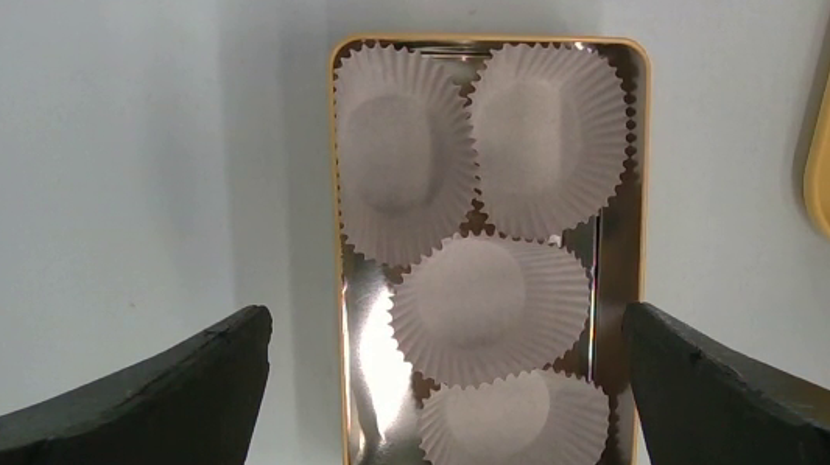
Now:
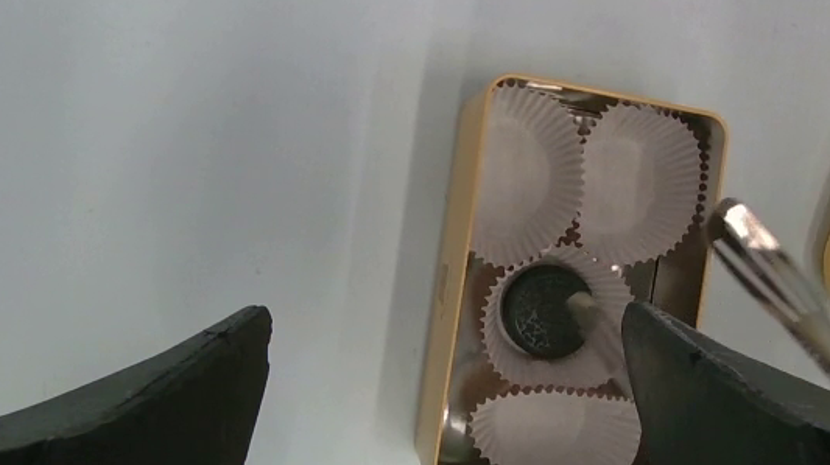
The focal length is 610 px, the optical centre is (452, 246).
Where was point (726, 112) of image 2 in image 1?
[663, 24]
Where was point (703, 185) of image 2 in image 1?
[630, 123]
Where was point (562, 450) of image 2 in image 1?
[513, 447]
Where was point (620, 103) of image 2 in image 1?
[506, 45]
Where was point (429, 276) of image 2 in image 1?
[329, 276]
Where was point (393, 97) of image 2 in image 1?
[247, 76]
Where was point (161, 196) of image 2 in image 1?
[1, 238]
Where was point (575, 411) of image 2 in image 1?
[521, 402]
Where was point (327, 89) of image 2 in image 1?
[167, 80]
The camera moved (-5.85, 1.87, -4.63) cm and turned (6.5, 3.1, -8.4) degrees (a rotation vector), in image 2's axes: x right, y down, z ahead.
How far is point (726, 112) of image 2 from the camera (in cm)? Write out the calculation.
Same point in image 1: (663, 24)
Lens distortion: small
With the camera's turn undone = (663, 24) rotated by (-6.5, -3.1, 8.4) degrees = (645, 131)
Shift in x = 645 - 726 = -81 px
Pixels from centre = 645 - 452 = 193 px
Depth = (focal length × move right - pixels from centre × move ahead) / shift = (610 × (-5.85) - 193 × (-4.63)) / (-81) = (-3568.5 - (-893.59)) / (-81) = -2674.91 / (-81) = 33.0 cm
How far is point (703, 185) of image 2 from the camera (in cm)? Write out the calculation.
Same point in image 1: (630, 123)
Lens distortion: small
With the camera's turn undone = (630, 123) rotated by (-6.5, -3.1, 8.4) degrees = (603, 219)
Shift in x = 603 - 703 = -100 px
Pixels from centre = 603 - 452 = 151 px
Depth = (focal length × move right - pixels from centre × move ahead) / shift = (610 × (-5.85) - 151 × (-4.63)) / (-100) = (-3568.5 - (-699.13)) / (-100) = -2869.37 / (-100) = 28.7 cm
